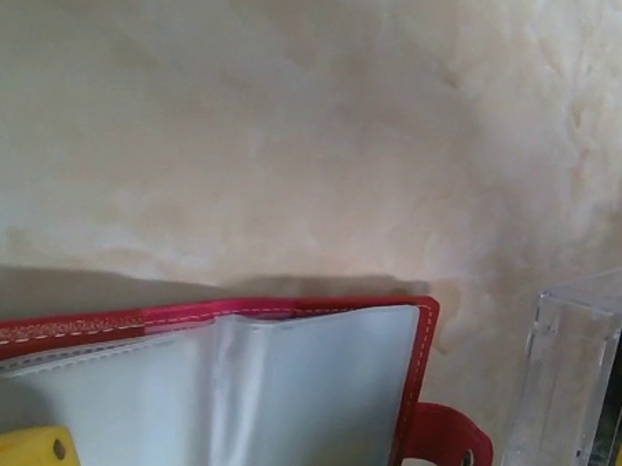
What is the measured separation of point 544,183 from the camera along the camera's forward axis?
0.703 ft

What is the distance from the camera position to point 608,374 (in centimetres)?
24.4

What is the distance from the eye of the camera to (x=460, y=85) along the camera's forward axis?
168 millimetres

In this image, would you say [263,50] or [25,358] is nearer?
[25,358]

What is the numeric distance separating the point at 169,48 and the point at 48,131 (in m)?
0.028

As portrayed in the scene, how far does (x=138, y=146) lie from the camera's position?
0.110 metres

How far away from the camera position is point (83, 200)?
106 mm

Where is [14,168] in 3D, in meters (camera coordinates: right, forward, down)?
(-0.052, 0.098, -0.011)

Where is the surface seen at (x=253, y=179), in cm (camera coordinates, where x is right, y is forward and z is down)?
(-1.3, 12.8, -1.2)

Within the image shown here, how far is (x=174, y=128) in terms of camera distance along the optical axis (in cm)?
11.4

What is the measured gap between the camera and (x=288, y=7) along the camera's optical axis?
124mm

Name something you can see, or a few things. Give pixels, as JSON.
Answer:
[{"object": "clear tray", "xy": [571, 380]}]

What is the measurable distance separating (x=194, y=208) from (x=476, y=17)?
10.7 cm

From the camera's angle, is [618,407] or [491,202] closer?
[491,202]

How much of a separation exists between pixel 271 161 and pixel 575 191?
16.2 cm

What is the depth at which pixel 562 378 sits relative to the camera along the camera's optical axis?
258mm

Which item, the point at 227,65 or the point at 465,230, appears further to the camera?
the point at 465,230

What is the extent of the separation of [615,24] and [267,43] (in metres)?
0.175
